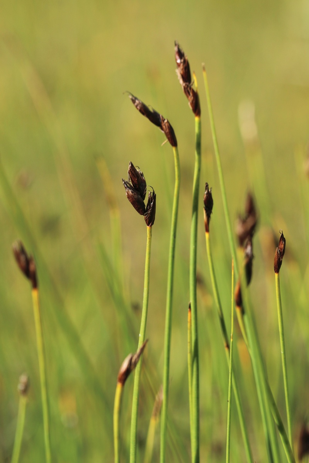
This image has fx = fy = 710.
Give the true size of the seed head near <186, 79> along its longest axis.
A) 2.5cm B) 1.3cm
B
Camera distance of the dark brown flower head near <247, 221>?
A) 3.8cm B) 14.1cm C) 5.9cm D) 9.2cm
B
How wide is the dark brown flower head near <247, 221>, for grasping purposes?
0.4cm.
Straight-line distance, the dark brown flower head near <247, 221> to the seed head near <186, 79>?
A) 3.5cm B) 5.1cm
A
